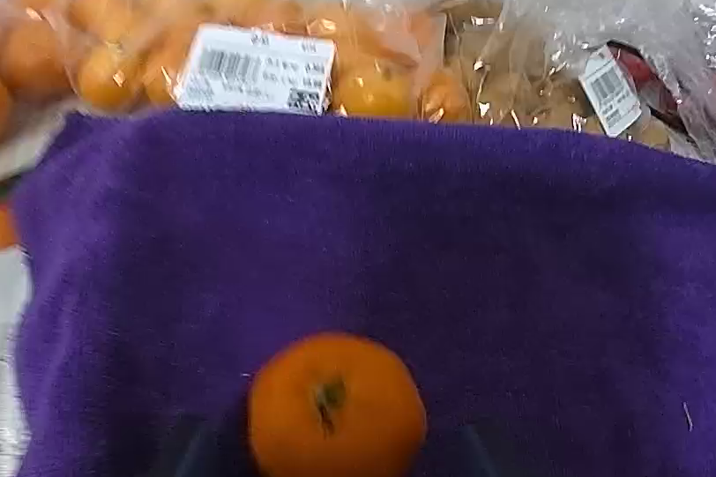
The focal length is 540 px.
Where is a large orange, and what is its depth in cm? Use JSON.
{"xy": [338, 420], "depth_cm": 11.1}
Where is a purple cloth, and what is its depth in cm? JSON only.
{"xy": [598, 296], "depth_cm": 18.0}
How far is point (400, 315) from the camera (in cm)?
16.5
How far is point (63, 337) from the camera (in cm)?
11.8
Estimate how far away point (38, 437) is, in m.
0.106
